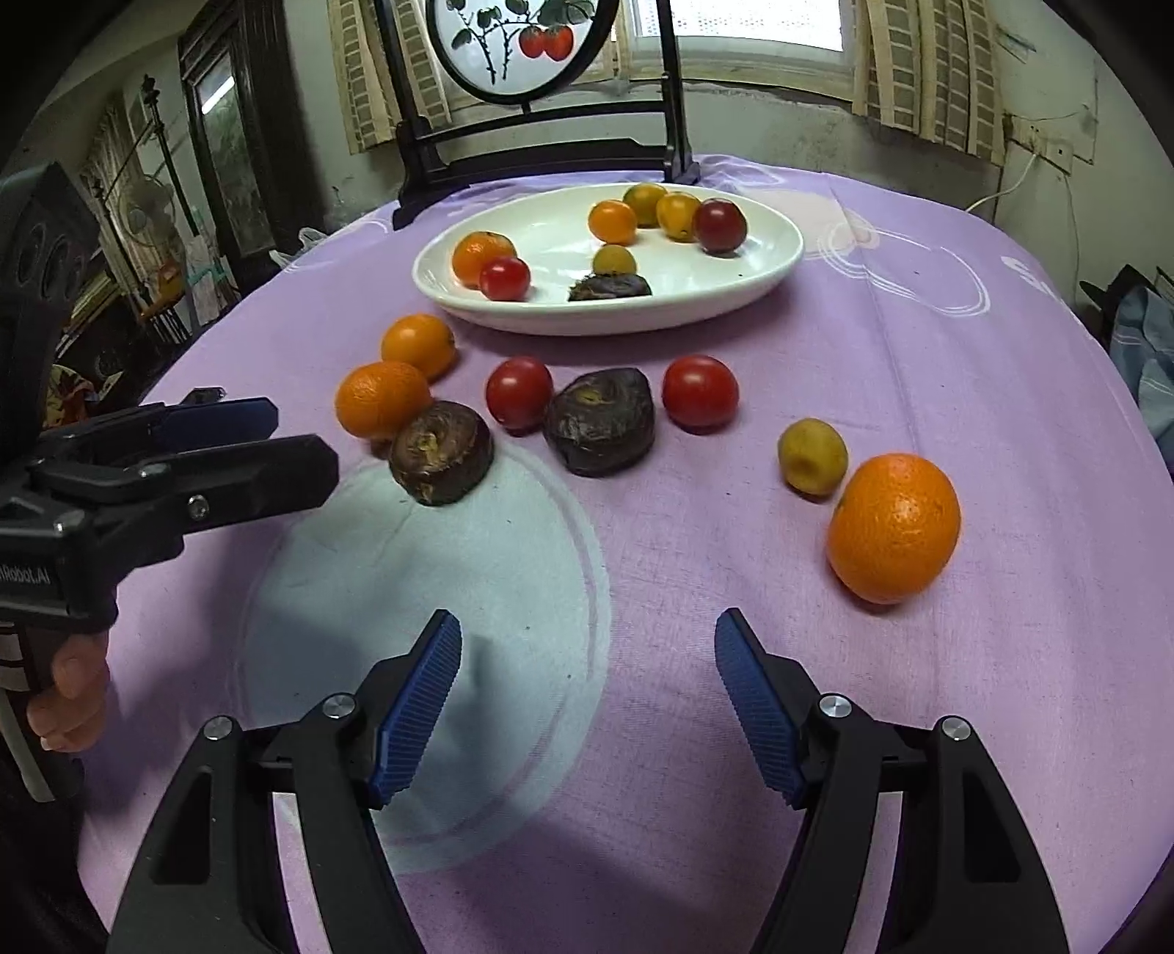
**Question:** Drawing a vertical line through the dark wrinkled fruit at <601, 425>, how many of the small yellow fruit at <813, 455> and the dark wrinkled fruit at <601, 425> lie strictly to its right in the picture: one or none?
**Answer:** one

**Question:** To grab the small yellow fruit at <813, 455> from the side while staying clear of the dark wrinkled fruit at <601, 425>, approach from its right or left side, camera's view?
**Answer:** right

